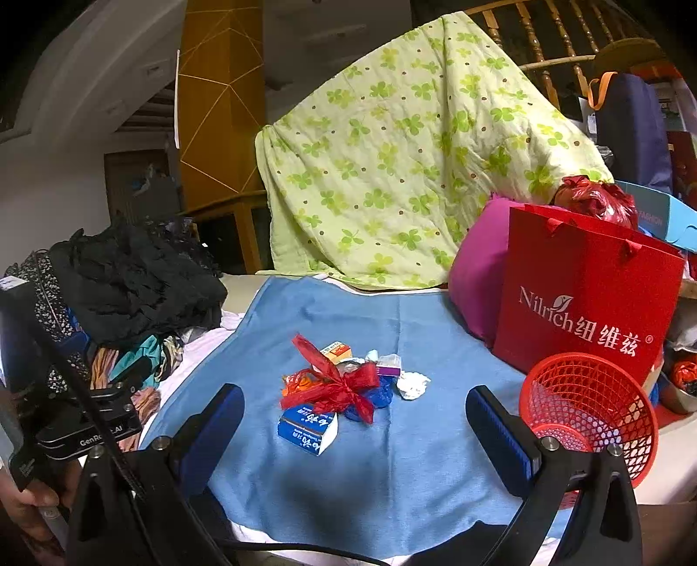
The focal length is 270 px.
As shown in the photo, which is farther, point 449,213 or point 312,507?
point 449,213

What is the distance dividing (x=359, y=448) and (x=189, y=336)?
73.5cm

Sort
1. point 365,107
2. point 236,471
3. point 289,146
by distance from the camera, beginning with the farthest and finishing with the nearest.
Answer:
point 289,146, point 365,107, point 236,471

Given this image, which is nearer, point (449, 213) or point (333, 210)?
point (449, 213)

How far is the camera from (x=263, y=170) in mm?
1147

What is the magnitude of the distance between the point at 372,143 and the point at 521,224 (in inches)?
35.70

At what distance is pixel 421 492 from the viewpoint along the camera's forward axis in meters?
0.30

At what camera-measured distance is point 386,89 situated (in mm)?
919

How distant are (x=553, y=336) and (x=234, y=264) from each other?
1.29m

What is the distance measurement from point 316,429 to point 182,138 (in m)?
1.46

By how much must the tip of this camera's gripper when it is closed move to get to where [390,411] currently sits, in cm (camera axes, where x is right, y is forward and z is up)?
(6.5, 31.8, -14.8)

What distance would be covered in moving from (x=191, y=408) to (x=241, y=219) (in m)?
0.91

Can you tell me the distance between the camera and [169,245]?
0.84 m

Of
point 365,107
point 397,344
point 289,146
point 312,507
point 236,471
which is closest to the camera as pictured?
point 312,507

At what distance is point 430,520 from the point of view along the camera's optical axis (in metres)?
0.26

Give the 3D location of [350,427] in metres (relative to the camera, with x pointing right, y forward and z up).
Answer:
(-0.005, 0.427, -0.207)

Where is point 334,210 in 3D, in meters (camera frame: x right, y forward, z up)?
(-0.082, 1.148, 0.433)

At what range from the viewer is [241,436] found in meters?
0.42

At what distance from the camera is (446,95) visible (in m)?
0.83

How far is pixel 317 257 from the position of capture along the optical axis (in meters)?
1.21

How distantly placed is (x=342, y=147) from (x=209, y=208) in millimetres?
694

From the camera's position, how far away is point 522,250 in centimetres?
38.9

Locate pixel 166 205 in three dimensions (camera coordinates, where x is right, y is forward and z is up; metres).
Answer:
(-3.154, 3.491, 1.725)

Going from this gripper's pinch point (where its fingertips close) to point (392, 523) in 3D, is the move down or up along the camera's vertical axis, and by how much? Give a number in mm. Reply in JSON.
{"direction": "down", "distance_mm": 246}

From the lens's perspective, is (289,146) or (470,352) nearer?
(470,352)

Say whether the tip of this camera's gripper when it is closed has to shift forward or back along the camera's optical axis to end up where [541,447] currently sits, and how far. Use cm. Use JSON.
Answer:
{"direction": "back", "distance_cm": 7.0}

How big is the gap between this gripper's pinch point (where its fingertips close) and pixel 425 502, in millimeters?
291
